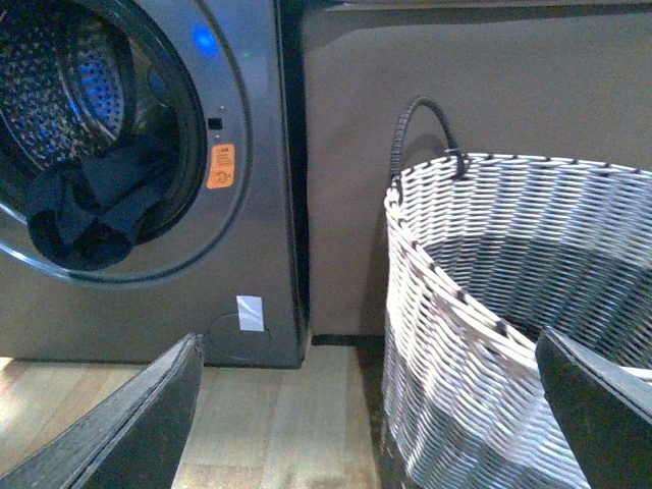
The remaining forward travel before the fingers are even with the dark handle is 43 cm.
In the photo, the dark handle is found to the right of the gripper.
